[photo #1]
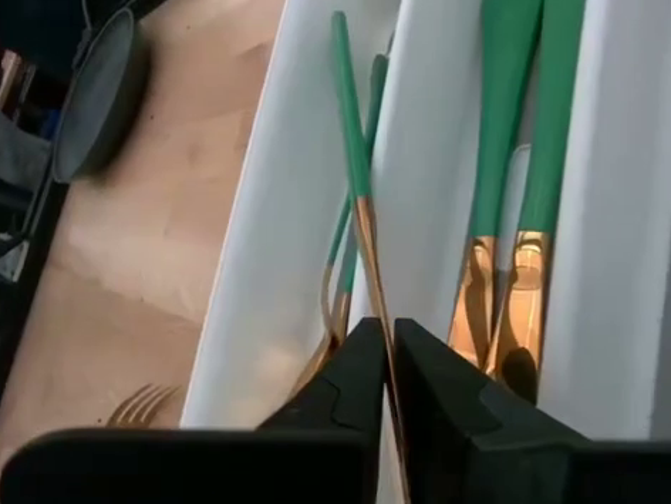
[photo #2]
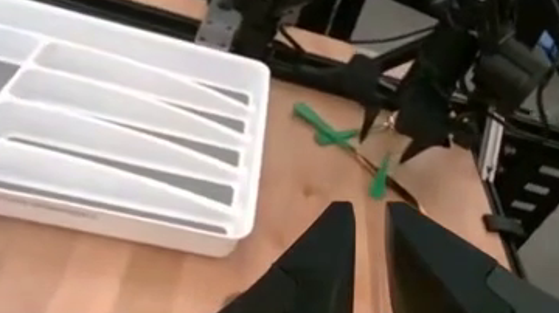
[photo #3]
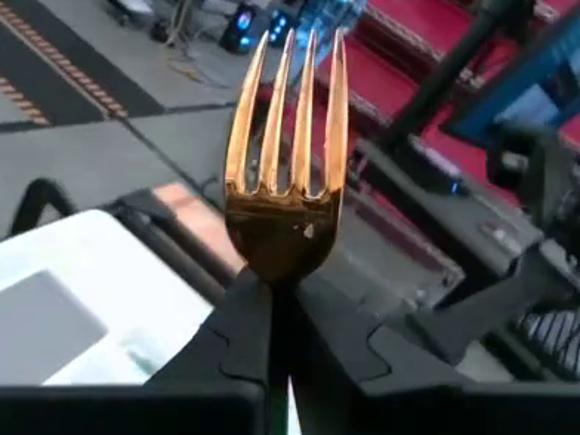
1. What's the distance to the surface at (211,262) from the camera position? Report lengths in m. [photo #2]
0.484 m
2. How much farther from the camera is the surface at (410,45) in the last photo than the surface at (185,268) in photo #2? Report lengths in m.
1.649 m
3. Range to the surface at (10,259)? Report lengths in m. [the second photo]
0.438 m
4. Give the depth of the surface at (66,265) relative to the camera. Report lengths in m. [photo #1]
0.495 m
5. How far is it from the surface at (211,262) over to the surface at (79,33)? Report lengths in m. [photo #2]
0.345 m
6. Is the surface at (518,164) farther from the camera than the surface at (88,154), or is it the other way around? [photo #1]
the surface at (88,154)
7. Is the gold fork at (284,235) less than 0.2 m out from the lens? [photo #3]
yep
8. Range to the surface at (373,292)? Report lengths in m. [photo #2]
0.507 m
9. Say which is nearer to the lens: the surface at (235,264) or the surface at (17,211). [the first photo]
the surface at (235,264)
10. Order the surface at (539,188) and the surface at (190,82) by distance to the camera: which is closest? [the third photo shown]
the surface at (539,188)
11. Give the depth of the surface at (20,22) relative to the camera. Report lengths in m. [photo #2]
0.623 m
